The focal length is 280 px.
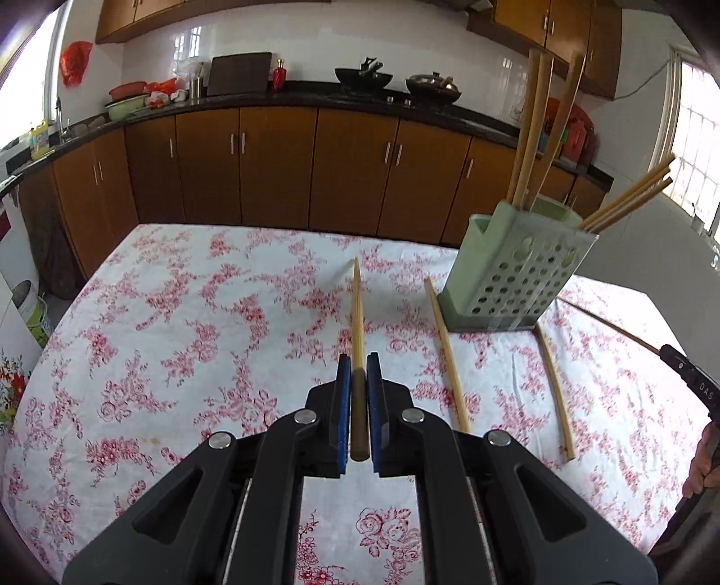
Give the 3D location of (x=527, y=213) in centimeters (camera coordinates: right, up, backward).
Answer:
(12.5, 5.9, -17.3)

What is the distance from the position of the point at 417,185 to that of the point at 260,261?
1206mm

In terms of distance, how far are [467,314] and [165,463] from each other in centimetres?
28.5

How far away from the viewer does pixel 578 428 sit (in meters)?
0.188

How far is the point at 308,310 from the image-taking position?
0.851 ft

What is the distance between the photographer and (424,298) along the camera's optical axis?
0.299 metres

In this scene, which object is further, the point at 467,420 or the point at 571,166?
the point at 571,166

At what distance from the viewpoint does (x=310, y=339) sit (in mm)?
235

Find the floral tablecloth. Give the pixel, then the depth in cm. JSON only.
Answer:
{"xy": [180, 324], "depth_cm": 21.8}

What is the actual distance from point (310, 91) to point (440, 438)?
181.0 cm

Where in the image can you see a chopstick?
(357,311)

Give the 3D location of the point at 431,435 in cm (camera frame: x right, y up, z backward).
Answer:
(2.0, -4.0, -6.9)

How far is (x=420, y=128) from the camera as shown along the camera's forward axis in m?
1.110

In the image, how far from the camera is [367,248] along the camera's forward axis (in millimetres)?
349

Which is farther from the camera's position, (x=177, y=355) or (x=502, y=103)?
(x=502, y=103)

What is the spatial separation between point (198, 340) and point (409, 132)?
126.2 cm

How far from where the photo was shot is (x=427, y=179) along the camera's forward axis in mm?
1291

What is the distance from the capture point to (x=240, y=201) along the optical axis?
51.93 inches

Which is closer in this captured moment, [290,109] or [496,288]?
[496,288]
